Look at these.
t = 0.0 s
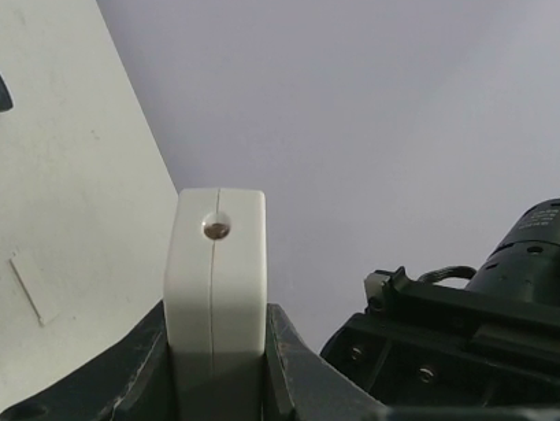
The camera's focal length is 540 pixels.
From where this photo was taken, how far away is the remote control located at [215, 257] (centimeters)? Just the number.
9.6

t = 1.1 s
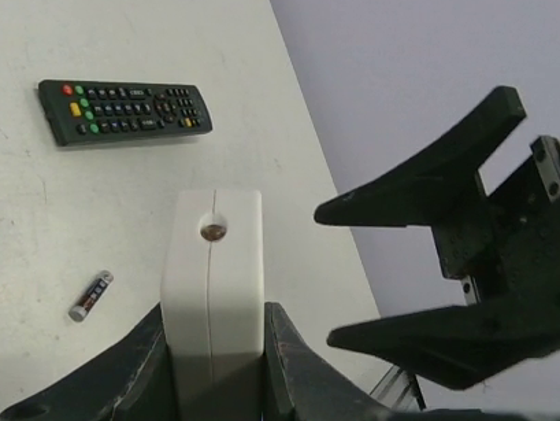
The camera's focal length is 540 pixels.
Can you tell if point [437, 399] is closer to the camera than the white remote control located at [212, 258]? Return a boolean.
False

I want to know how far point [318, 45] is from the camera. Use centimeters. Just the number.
86.8

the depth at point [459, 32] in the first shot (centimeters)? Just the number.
74.9

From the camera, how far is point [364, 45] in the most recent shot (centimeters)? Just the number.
83.9

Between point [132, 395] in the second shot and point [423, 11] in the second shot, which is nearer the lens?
point [132, 395] in the second shot

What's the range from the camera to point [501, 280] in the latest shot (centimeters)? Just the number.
29.9

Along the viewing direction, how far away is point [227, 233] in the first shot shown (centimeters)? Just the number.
10.3

